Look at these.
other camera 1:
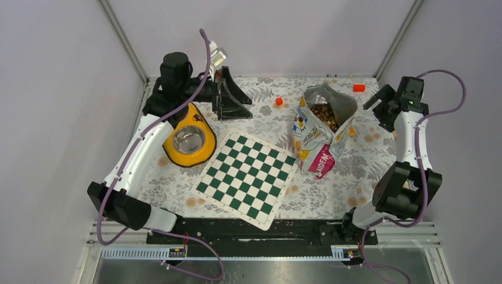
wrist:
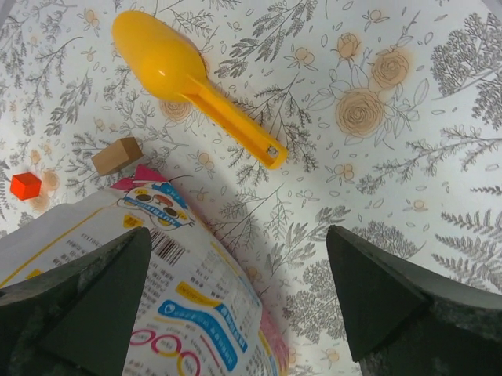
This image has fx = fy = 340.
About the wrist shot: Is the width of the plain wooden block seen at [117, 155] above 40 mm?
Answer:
no
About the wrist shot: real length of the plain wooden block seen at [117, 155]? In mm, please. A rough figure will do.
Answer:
55 mm
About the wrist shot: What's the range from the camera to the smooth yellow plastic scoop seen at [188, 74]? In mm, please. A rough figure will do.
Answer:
312 mm
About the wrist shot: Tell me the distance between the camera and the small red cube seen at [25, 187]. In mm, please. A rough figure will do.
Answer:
437 mm
